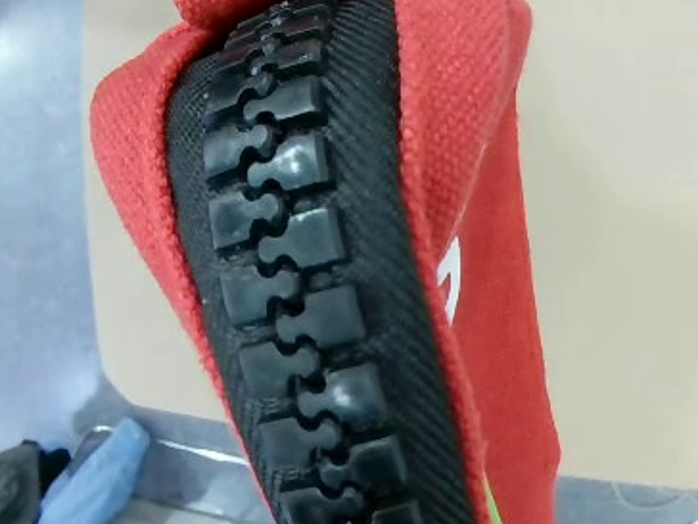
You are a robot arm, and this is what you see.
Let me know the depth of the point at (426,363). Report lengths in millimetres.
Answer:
approximately 68 millimetres
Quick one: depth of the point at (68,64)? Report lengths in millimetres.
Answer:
approximately 1453 millimetres
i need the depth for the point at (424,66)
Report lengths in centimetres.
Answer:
approximately 7.3 centimetres
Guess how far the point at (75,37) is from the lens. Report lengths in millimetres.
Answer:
approximately 1431 millimetres
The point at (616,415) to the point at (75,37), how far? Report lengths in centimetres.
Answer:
approximately 141.8 centimetres
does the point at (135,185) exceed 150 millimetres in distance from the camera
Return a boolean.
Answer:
false
